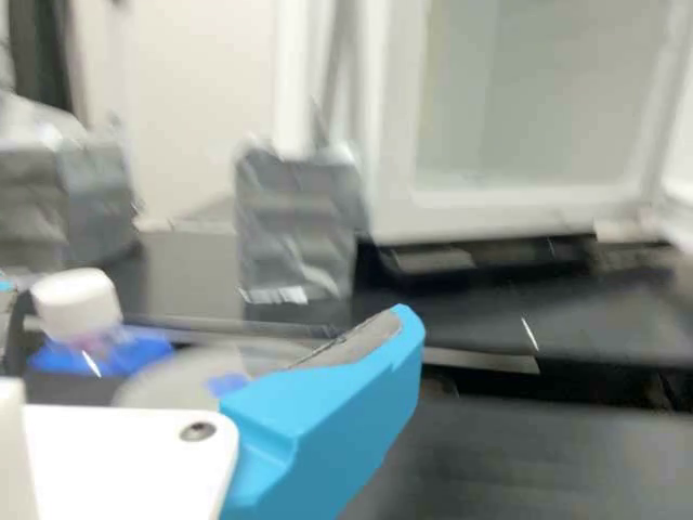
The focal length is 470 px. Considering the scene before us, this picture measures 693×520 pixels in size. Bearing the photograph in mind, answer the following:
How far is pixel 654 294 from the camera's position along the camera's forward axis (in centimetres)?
40.2

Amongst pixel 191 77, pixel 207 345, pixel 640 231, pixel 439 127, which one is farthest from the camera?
pixel 191 77

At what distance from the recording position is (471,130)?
2.317 ft

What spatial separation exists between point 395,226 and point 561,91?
1.103 feet

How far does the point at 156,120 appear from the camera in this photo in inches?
45.41

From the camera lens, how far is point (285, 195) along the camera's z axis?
0.356 metres

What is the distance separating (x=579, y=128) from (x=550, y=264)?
0.226 m

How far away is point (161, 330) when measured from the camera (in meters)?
0.337

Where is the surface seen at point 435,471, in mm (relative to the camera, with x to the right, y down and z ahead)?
(33, 83, 186)

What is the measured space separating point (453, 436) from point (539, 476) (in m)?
0.036

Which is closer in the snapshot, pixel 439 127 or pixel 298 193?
pixel 298 193

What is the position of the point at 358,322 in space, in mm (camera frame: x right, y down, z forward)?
(6, 45, 338)

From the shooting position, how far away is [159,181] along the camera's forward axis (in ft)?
3.920

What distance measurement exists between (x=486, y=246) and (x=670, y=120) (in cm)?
22.6

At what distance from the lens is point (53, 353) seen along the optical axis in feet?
0.884

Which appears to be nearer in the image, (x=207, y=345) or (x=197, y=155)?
(x=207, y=345)

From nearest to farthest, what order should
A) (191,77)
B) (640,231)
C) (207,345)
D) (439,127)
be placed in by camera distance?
(207,345) < (640,231) < (439,127) < (191,77)

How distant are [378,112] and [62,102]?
1086mm

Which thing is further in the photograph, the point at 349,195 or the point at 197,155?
the point at 197,155

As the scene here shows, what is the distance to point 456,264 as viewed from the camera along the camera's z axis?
0.384 m

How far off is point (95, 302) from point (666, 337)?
1.194ft

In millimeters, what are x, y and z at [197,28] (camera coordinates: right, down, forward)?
(-347, -524, 1079)

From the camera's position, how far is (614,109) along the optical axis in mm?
513
